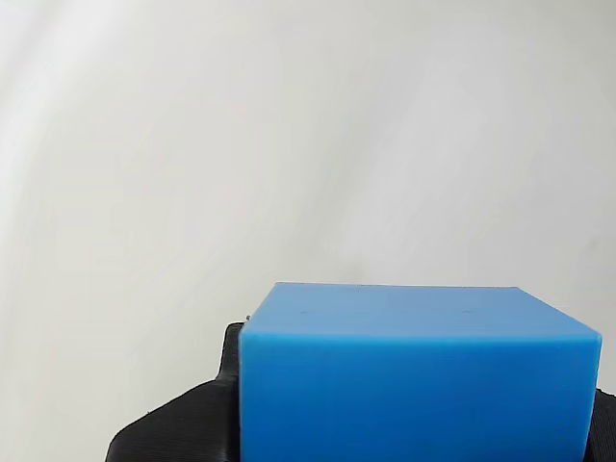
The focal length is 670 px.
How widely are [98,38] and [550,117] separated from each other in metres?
0.170

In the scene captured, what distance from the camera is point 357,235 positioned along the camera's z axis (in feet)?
0.750

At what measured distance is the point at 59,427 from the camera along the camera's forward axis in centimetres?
22.2

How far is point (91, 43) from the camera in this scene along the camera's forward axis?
0.219m

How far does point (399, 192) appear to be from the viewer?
0.229 metres

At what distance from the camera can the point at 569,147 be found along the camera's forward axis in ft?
0.763

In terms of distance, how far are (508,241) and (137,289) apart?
133 millimetres

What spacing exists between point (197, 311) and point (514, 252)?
0.376 feet

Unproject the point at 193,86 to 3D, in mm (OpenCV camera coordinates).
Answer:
(-46, -51, 223)

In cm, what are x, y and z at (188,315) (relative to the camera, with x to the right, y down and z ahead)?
(-4.8, 2.8, 22.5)

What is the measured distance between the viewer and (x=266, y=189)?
22.6 cm

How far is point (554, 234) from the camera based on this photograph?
234 mm

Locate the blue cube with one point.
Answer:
(414,375)

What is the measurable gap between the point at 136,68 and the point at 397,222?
107 millimetres

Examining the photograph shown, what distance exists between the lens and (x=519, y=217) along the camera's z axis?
0.762 ft
